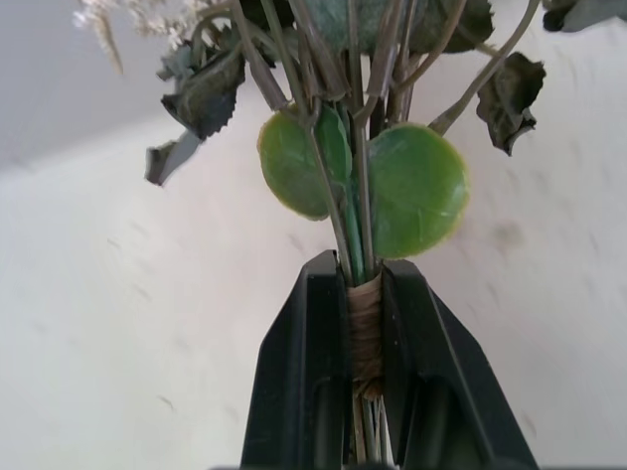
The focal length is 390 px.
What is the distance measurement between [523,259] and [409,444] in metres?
0.12

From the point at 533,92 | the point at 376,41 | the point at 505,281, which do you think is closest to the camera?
the point at 376,41

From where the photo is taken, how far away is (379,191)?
0.08 meters

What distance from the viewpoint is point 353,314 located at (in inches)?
3.23

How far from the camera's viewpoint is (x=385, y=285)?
83 millimetres

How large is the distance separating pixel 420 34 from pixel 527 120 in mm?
41

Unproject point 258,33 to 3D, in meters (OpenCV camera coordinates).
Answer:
(-0.012, -0.043, 0.084)

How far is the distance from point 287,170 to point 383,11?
0.04 m

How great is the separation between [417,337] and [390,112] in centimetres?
4.9

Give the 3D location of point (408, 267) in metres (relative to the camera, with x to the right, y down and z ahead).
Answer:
(0.021, 0.007, 0.087)

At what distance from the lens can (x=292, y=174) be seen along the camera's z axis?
3.41 inches

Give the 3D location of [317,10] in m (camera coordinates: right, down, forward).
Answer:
(0.001, -0.043, 0.073)

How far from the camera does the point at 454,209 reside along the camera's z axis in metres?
0.08

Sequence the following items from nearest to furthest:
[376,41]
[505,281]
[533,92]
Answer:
[376,41] → [533,92] → [505,281]

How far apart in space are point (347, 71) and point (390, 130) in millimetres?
15

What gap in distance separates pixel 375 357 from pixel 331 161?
4.2 cm

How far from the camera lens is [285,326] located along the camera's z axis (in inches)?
2.81

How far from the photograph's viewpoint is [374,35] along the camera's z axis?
7.7cm

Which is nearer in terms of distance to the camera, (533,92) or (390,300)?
(390,300)

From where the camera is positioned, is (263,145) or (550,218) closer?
(263,145)

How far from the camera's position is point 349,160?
0.266 ft

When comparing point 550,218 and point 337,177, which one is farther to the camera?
point 550,218

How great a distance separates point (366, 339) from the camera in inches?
3.20
